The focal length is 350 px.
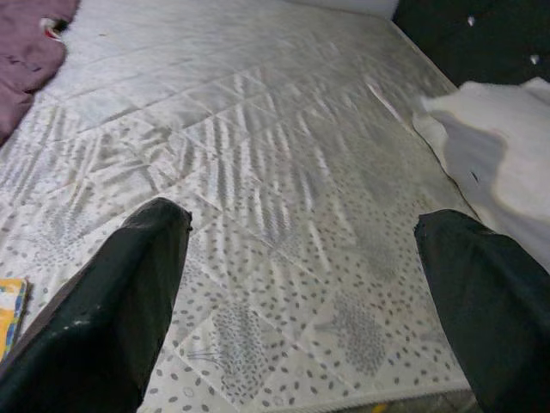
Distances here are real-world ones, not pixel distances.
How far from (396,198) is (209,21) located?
2.515ft

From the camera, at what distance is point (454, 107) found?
2.554ft

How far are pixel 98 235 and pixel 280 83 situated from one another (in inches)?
22.90

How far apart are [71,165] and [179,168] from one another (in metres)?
0.161

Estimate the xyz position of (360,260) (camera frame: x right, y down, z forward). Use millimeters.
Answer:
(131, 89, 539)

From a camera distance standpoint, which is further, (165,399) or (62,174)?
(62,174)

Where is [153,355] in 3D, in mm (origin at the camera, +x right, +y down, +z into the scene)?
(-28, 35, 79)

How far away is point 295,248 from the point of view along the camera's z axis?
524 mm

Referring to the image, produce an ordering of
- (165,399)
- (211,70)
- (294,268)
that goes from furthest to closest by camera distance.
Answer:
1. (211,70)
2. (294,268)
3. (165,399)

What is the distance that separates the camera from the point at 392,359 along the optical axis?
441mm

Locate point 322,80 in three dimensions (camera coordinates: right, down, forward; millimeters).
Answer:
(125, -328, 932)

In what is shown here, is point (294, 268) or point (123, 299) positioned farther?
point (294, 268)

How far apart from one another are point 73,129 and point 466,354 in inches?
26.09

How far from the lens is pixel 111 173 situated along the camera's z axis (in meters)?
0.544

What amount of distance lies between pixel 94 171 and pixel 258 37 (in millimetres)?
692

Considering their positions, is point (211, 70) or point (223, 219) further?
point (211, 70)

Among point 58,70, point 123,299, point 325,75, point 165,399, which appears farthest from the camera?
point 325,75

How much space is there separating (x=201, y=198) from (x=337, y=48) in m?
0.797

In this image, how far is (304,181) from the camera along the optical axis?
634mm

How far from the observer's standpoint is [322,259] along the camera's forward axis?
1.714 ft

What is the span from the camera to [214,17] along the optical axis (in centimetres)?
104.8

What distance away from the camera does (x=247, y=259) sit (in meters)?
0.493

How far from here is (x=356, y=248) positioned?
553mm
